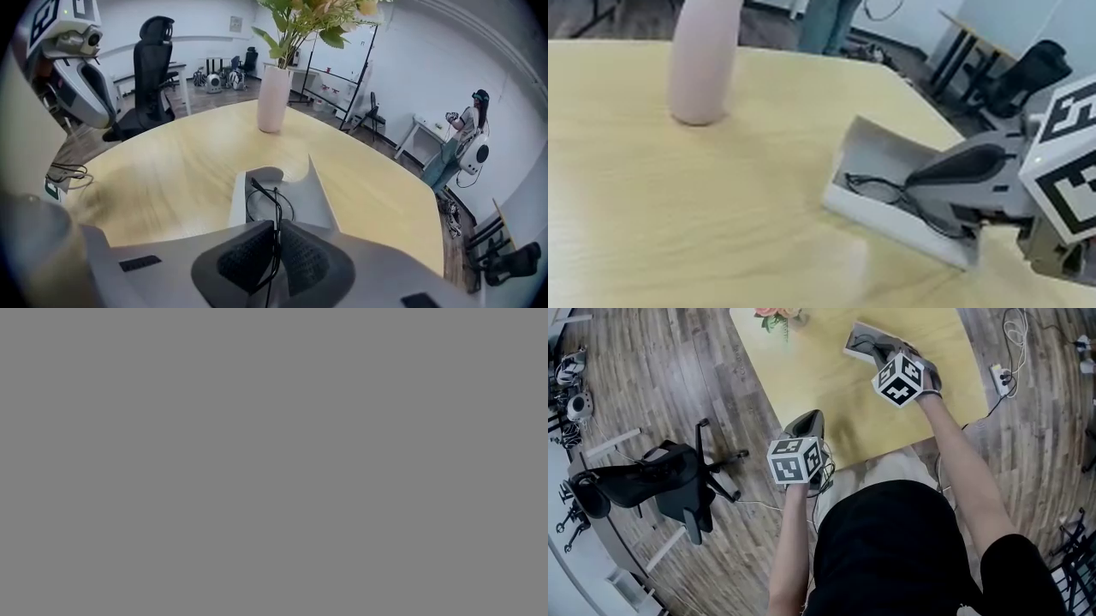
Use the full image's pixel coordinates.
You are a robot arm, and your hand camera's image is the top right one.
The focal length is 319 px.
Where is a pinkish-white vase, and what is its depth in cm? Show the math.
Pixel: (703, 49)
Edge pixels: (673, 49), (734, 58)
Apparent span = √((734 − 673)² + (58 − 49)²) = 62 px
True span ≈ 5.3 cm
Depth = focal length × true span ÷ apparent span = 319 × 5.3 ÷ 62 = 27.3 cm
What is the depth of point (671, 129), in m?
0.29
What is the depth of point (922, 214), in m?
0.29
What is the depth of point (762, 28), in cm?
266.6
